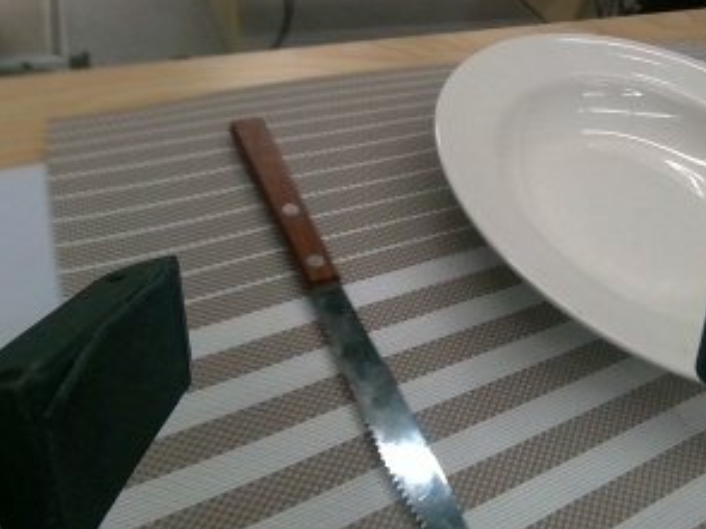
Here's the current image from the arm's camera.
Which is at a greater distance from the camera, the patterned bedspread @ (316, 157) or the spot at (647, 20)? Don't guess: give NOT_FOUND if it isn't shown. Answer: NOT_FOUND
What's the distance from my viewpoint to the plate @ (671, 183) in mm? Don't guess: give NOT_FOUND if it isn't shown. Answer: 251
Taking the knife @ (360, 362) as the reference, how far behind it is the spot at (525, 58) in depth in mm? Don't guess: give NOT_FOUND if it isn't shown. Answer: 82
